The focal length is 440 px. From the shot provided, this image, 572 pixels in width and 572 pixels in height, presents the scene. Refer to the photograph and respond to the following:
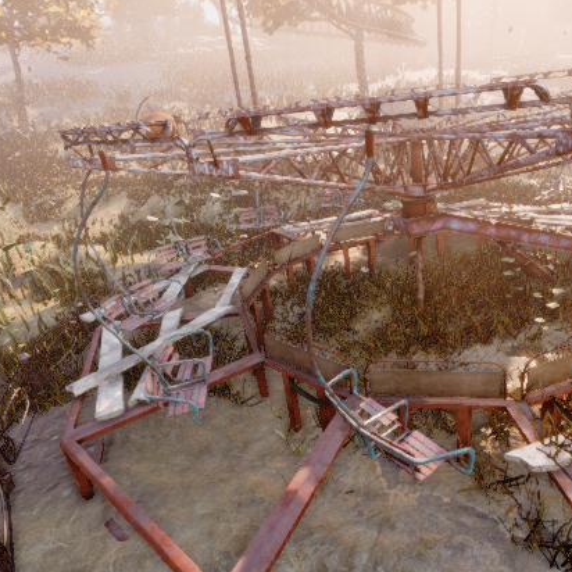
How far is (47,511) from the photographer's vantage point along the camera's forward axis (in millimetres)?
5744

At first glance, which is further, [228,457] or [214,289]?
[214,289]

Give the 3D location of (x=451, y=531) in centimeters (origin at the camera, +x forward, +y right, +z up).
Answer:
(432, 167, -246)

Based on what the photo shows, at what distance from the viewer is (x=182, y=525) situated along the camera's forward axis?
5323mm

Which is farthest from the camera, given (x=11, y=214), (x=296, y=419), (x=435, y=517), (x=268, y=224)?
(x=11, y=214)

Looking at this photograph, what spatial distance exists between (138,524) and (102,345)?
399 centimetres

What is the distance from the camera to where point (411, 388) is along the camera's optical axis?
16.8 ft

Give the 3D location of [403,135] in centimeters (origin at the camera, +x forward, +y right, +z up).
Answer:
(694, 190, 241)

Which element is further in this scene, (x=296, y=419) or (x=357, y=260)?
(x=357, y=260)

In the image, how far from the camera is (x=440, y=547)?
13.8 feet

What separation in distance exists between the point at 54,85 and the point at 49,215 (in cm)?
3168

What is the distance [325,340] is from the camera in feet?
29.3

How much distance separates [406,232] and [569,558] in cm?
505

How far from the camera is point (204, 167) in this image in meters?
3.27

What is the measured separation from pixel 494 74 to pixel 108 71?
42.8 metres

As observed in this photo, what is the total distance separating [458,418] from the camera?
5027mm

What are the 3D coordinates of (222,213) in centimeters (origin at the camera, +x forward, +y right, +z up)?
(1854, -250, 299)

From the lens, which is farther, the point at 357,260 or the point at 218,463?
the point at 357,260

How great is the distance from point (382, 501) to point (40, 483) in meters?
4.49

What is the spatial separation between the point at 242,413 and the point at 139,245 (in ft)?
31.9

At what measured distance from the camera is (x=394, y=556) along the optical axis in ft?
14.0

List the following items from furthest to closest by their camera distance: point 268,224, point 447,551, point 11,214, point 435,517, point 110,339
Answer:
point 11,214 → point 268,224 → point 110,339 → point 435,517 → point 447,551

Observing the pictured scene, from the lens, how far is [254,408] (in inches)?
295
